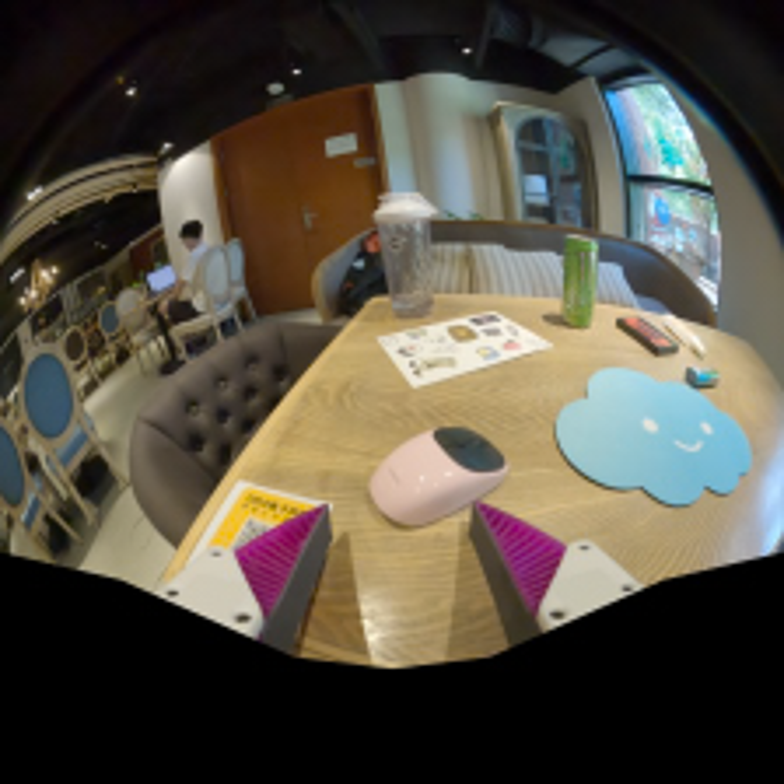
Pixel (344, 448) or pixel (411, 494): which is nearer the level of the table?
It's pixel (344, 448).
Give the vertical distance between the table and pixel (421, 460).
It's 31 mm up.
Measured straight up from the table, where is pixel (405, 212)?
It's 185 mm up.
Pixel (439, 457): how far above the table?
Its height is 31 mm.
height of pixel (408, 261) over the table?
It's 104 mm up.
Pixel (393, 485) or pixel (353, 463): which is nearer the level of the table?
Pixel (353, 463) is lower.
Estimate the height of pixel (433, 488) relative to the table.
Its height is 25 mm.
